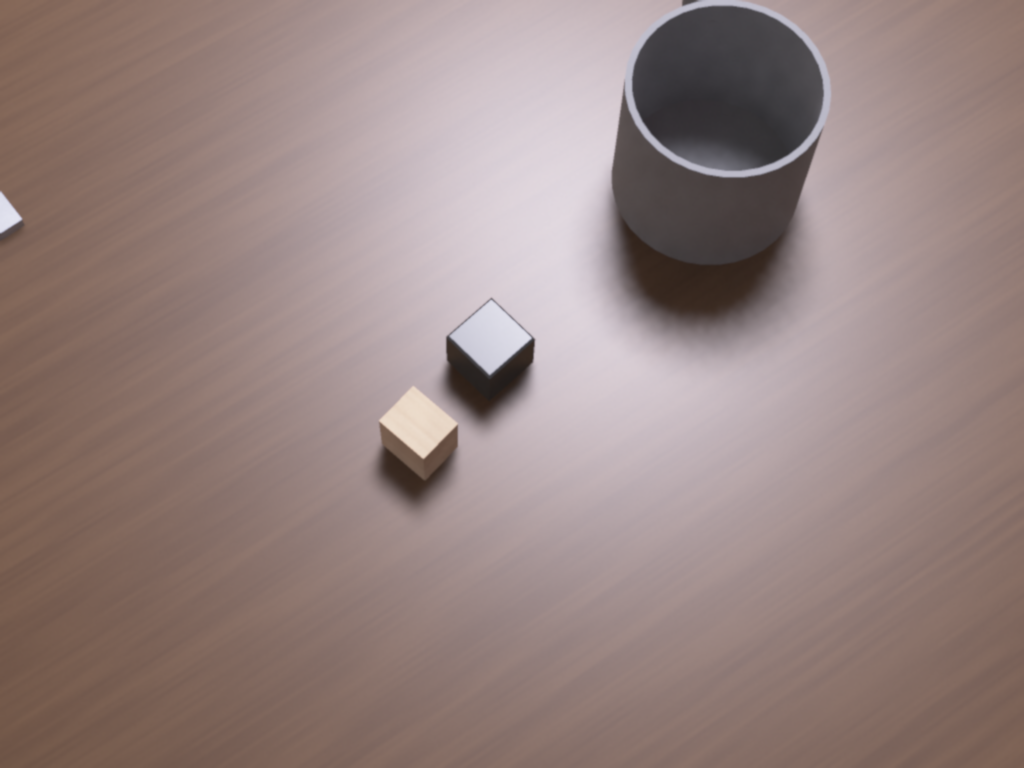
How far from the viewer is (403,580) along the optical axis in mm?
803

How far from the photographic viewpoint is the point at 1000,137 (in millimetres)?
894

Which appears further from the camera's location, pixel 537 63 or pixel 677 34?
pixel 537 63

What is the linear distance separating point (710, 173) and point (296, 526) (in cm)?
23.3

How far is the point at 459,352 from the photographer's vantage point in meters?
0.819

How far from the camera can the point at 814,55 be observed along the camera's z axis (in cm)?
81.2

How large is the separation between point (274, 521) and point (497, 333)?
0.414ft

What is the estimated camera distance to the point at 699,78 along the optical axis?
2.874ft

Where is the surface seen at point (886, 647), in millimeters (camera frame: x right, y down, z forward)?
(159, 112, 796)

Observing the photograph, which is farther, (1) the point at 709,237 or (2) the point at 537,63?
(2) the point at 537,63

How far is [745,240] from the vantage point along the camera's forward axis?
33.34 inches

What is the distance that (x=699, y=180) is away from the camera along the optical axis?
2.608ft

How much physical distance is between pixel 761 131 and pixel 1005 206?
11.9 cm

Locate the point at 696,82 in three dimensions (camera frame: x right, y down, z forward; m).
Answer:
(0.086, -0.141, 0.879)

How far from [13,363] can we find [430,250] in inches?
7.64

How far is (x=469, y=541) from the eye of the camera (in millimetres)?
811

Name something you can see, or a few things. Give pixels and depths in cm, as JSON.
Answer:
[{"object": "block", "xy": [419, 433], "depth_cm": 80.0}]

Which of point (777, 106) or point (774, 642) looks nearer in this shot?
point (774, 642)
